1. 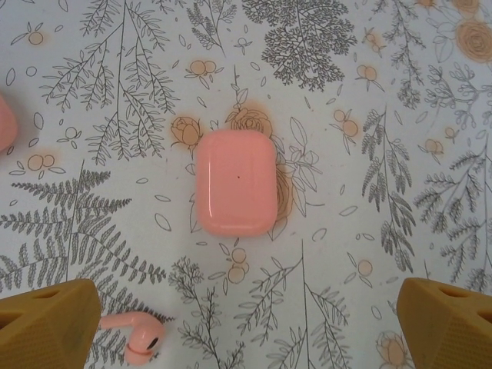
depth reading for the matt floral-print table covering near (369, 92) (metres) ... 0.212
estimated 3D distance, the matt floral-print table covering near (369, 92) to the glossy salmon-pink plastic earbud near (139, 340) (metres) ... 0.206
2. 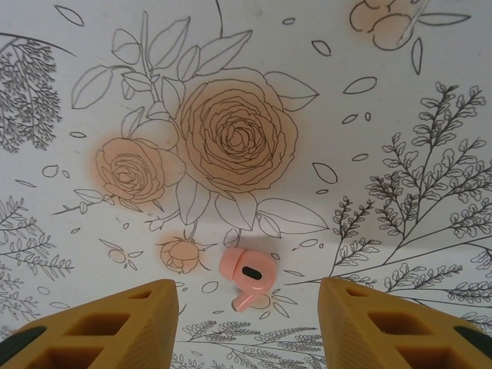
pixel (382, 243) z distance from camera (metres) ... 0.105
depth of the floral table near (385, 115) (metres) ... 0.085
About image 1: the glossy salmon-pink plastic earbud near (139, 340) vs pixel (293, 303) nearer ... glossy salmon-pink plastic earbud near (139, 340)
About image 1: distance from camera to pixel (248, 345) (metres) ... 0.161
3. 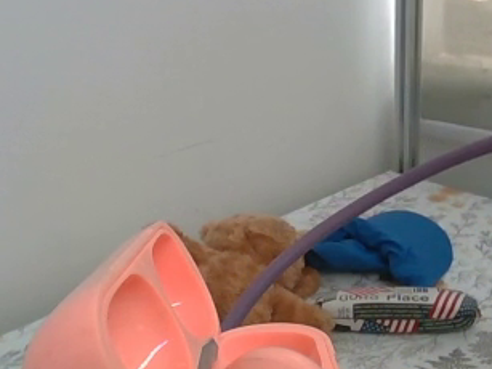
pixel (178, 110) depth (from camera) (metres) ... 0.818
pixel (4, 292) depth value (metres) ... 0.725
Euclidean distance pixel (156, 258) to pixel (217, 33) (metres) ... 0.764
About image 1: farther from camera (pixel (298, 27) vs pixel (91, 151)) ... pixel (298, 27)
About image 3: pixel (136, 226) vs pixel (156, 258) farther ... pixel (136, 226)
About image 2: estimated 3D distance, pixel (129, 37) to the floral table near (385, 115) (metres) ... 0.077
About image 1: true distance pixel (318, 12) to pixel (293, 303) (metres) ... 0.202
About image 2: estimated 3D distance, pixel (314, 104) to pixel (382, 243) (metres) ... 0.055
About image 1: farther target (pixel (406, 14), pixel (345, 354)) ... pixel (406, 14)
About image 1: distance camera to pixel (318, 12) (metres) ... 0.221
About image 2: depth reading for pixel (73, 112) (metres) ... 0.101
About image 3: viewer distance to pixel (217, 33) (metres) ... 0.829
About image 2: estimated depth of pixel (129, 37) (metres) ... 0.087
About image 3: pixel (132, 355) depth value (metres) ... 0.070
